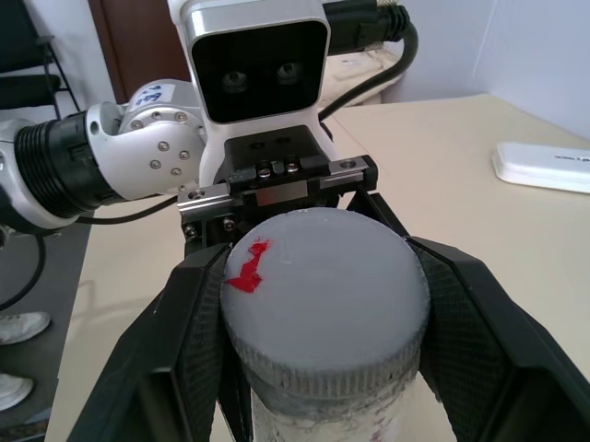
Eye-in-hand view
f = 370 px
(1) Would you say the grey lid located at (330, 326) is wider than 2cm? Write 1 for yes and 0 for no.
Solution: 1
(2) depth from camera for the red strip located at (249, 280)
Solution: 8.2cm
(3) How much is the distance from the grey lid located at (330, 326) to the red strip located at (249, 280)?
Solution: 2.0cm
